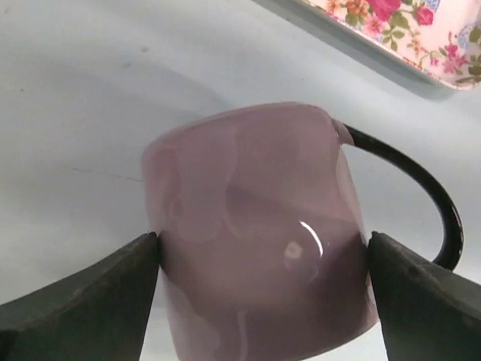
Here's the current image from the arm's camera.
What's the approach distance from the fingertips to the tray at pixel column 430, row 5? Give it in m.

0.173

Within 0.05m, is the end effector aimed at the tray at pixel column 430, row 5?

no

How far off is the mug at pixel column 252, row 202 from the hand's fingertips? Give it in m.

0.024

